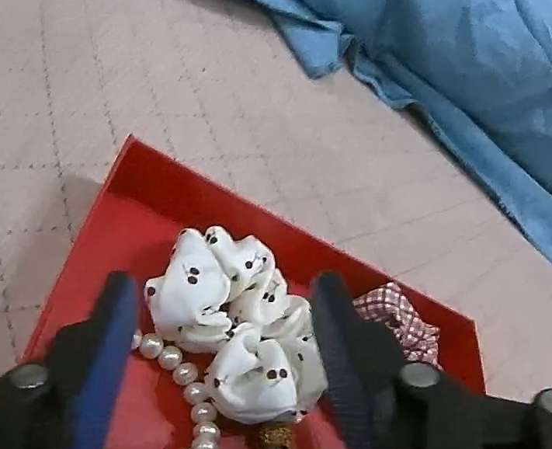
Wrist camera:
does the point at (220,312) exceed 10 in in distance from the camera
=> nope
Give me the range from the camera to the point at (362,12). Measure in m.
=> 0.459 m
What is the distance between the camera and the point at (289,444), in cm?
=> 18.3 cm
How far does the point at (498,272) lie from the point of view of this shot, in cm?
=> 42.3 cm
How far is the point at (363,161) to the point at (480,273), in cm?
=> 14.9 cm
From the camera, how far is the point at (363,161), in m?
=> 0.384 m
